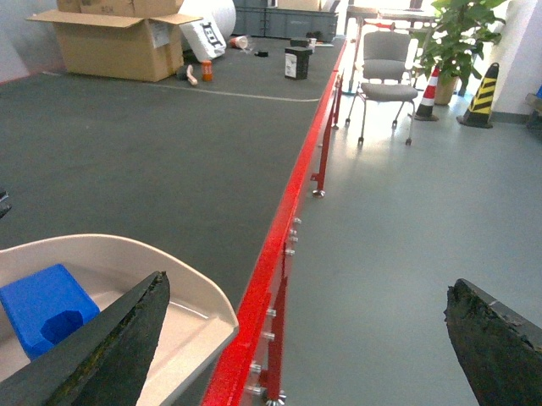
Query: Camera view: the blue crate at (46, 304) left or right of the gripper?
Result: left
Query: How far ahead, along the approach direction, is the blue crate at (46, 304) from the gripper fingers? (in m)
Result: Around 0.100 m forward.
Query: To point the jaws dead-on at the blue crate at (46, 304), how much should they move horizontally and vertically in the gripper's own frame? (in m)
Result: Shift 0.182 m left and 0.115 m down.
